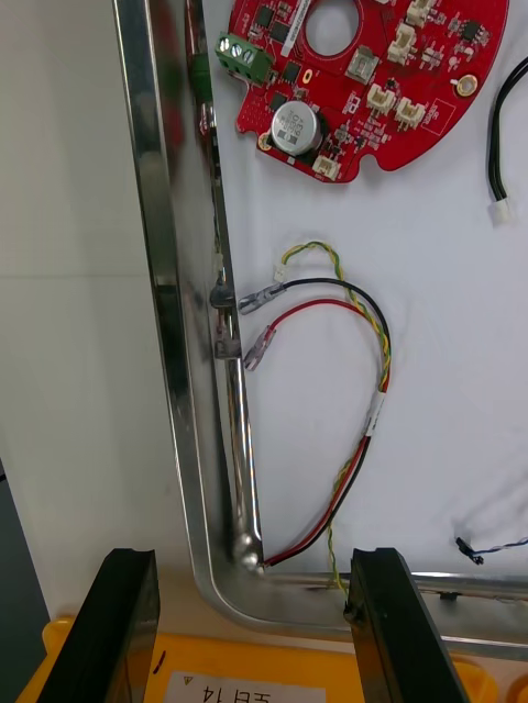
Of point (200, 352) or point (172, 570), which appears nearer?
point (200, 352)

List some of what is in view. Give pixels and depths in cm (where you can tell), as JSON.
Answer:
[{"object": "black cable", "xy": [498, 143]}, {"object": "round red circuit board", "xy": [374, 98], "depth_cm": 14.4}, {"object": "yellow bin", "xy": [309, 661], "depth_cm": 26.9}, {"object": "metal tray", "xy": [164, 275], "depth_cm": 16.2}]

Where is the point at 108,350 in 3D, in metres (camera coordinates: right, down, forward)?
(-0.073, 0.000, 0.217)

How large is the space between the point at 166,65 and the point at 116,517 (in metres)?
0.233

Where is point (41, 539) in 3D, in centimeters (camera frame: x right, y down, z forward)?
(-13.7, 12.1, 27.6)

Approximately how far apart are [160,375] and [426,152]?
151mm

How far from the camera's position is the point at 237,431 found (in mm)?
215

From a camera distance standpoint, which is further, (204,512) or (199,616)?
(199,616)

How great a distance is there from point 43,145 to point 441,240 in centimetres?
17.1

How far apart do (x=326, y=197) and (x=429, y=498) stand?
6.00 inches

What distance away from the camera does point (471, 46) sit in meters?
0.135

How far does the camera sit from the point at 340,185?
0.169 meters

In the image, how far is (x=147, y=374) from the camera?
0.218 meters

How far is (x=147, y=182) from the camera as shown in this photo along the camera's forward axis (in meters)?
0.152

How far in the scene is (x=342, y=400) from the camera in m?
0.202

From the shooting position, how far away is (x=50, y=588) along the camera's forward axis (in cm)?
29.1

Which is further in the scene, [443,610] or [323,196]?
[443,610]

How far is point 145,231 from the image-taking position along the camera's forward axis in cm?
15.8
